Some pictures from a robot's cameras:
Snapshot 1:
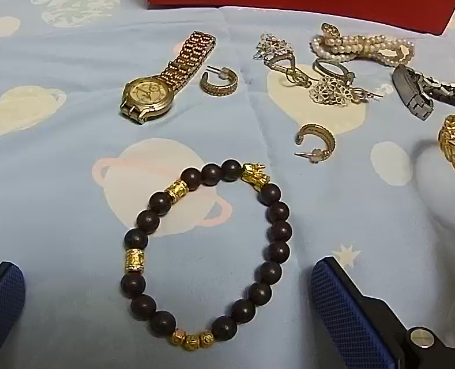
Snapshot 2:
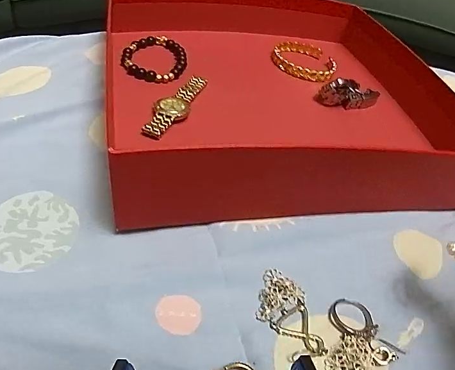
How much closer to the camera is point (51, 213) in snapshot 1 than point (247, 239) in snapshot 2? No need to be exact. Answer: 3 in
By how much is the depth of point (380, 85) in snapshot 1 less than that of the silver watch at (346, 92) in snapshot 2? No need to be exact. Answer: 4 in
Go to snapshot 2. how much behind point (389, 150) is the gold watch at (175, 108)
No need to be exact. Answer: 3 in
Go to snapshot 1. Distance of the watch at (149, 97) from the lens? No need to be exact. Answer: 6 in
